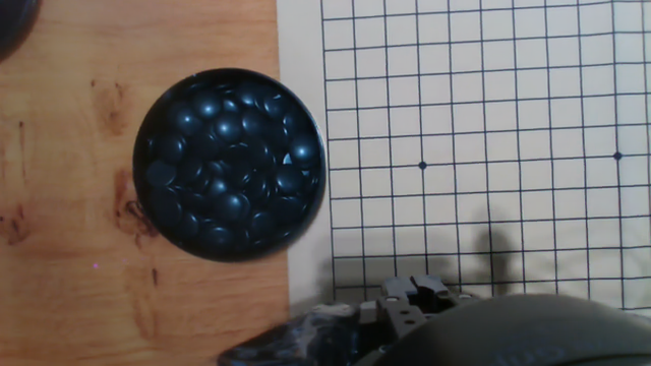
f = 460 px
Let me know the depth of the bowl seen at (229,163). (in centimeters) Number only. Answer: 32.0
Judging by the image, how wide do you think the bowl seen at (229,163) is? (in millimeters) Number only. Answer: 130
